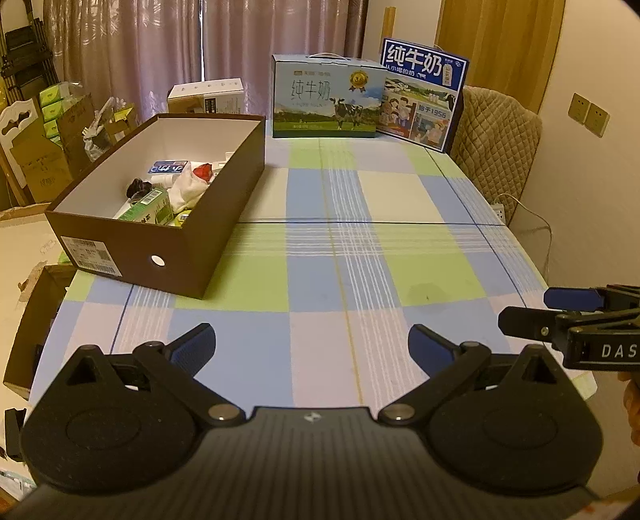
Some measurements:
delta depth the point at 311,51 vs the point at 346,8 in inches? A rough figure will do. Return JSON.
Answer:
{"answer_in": 8}
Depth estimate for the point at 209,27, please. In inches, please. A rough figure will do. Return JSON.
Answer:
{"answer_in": 45}
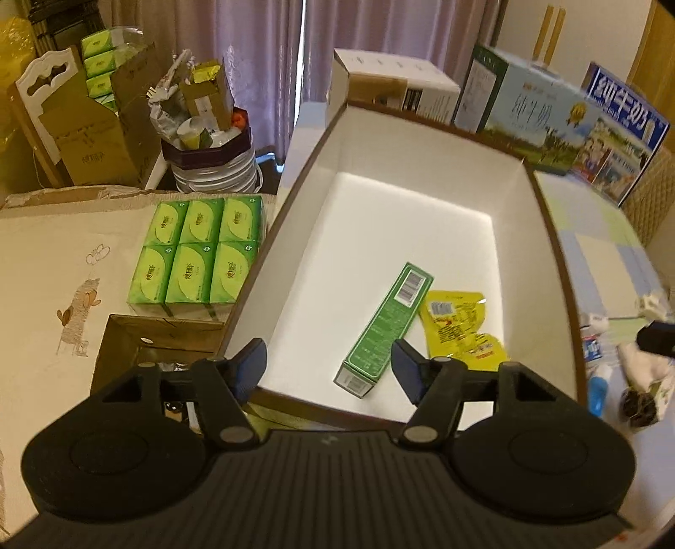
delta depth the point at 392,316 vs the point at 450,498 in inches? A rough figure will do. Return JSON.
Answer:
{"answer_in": 8}
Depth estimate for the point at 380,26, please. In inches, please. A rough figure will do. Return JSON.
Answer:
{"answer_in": 42}
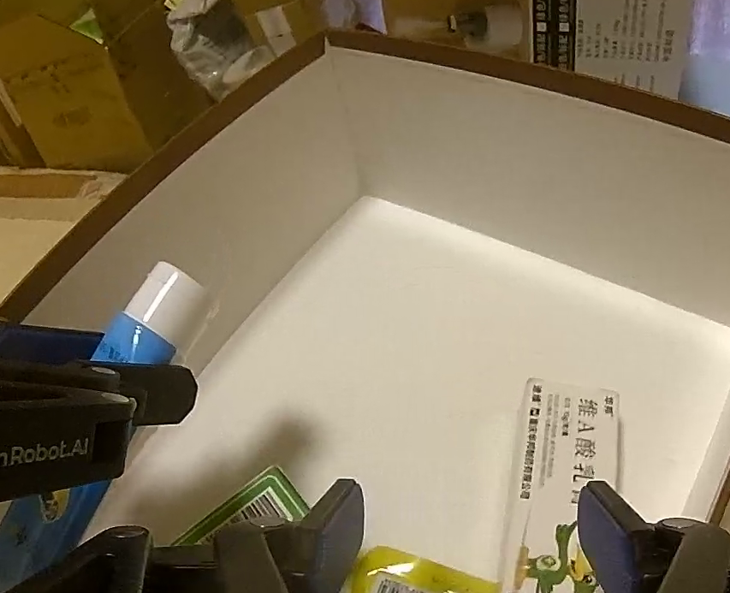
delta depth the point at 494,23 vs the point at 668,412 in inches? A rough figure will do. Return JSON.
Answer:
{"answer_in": 3}
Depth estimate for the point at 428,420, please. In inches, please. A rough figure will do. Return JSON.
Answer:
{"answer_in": 11}
